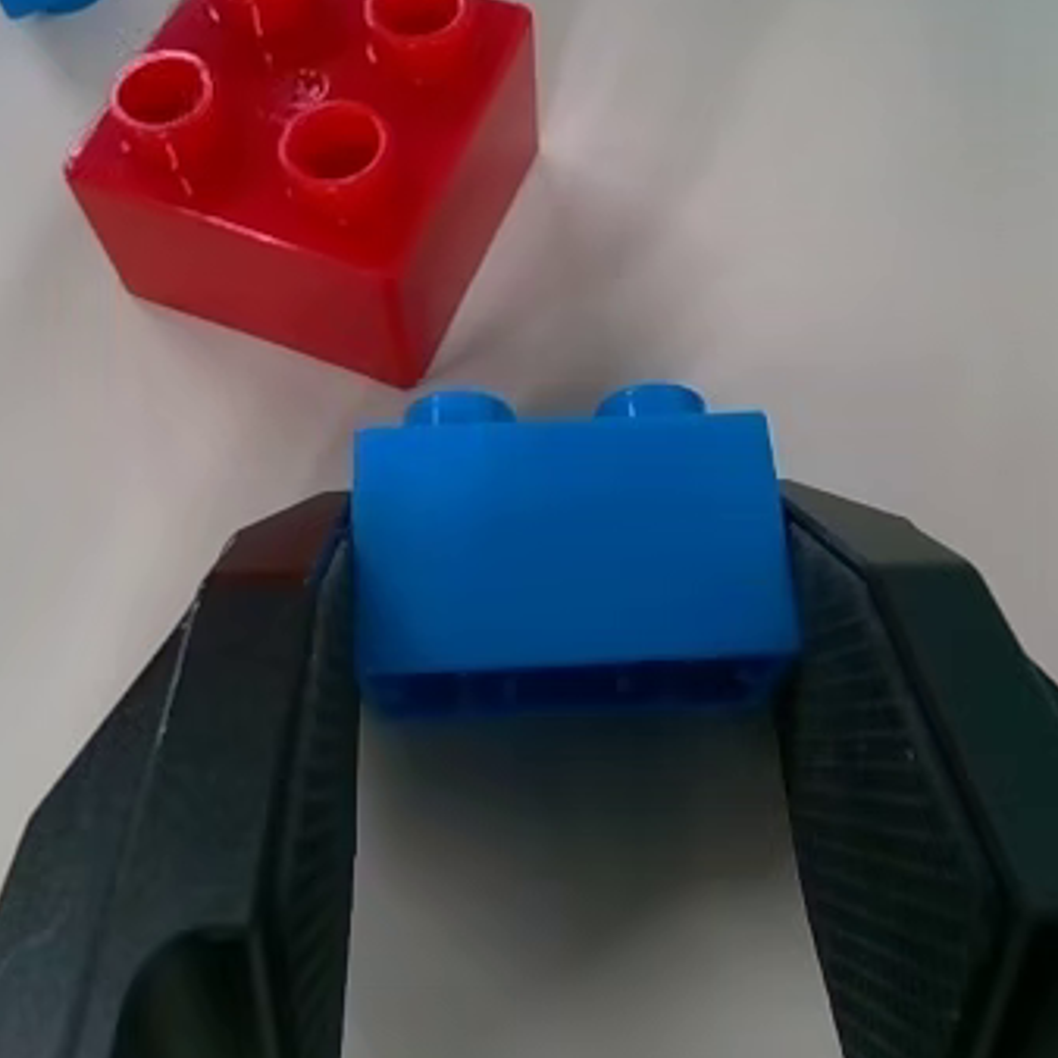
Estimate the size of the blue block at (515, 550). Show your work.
Physical span ~ 3.0 cm
Edges: (355, 556), (787, 542)
Span in pixels = sqrt((787 - 355)**2 + (556 - 542)**2) = 432 px
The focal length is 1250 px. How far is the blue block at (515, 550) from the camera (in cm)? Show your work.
Depth = focal length * physical span / span in pixels = 1250 * 3.0 / 432 = 8.7 cm
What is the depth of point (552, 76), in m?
0.132
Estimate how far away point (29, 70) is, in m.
0.138
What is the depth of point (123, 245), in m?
0.114
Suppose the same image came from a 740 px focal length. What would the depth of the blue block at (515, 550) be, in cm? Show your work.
Depth = focal length * physical span / span in pixels = 740 * 3.0 / 432 = 5.1 cm
